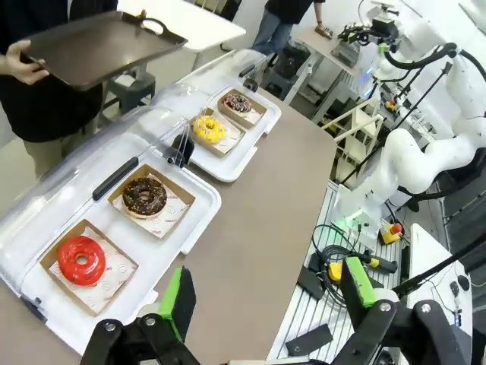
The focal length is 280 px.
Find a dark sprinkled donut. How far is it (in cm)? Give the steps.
Pixel: (237, 103)
Endpoints: (226, 95), (250, 110)
Apparent size = √((250 - 226)² + (110 - 95)²) = 28 px
Physical size ≈ 9.3 cm
Distance = focal length · physical size / apparent size = 280 · 9.3 / 28 = 93.0 cm
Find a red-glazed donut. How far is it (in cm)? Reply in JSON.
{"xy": [80, 261], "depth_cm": 42.9}
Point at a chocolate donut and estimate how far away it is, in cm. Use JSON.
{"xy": [145, 196], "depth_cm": 55.1}
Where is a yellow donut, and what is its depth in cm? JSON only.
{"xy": [209, 129], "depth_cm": 75.0}
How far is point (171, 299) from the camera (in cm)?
11.1
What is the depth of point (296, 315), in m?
0.711
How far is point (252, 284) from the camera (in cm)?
56.4
